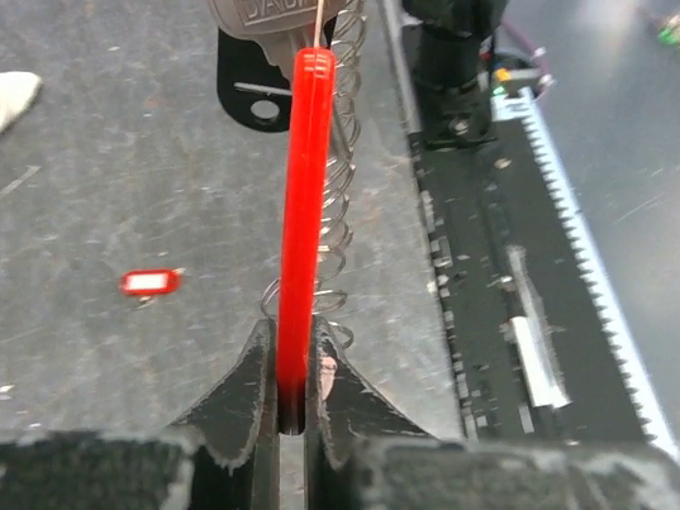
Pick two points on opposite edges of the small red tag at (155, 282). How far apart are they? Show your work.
Physical size: about 4.9 cm
Edges: (120, 284), (180, 281)
Size in the image = sqrt((180 - 120)^2 + (284 - 281)^2) = 60 px
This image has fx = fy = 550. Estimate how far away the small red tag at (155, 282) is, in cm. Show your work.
Distance = focal length * physical size / size in the image = 550 * 4.9 / 60 = 44.9 cm
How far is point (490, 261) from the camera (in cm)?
44.1
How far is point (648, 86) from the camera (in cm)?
54.7
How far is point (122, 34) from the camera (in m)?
0.68
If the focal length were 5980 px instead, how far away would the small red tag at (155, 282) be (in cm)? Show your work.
Distance = focal length * physical size / size in the image = 5980 * 4.9 / 60 = 488.4 cm
